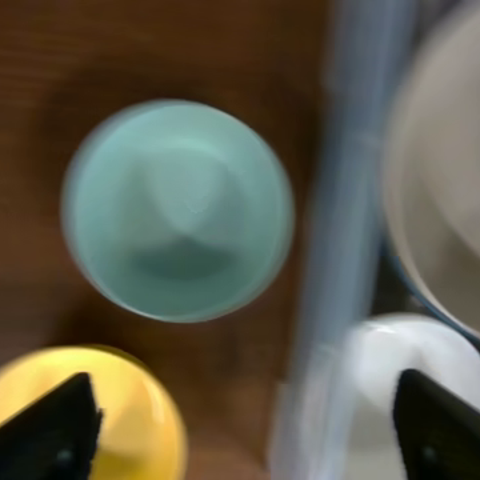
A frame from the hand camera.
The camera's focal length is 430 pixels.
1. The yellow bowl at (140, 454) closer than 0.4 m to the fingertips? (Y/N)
Y
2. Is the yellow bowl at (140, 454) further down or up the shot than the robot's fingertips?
down
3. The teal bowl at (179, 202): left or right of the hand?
left
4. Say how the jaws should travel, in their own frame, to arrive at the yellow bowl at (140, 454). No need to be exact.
left: 0.07 m, down: 0.18 m, forward: 0.12 m
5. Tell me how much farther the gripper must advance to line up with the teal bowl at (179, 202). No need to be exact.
0.19 m
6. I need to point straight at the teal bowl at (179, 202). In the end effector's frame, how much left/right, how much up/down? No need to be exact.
left: 0.05 m, down: 0.03 m
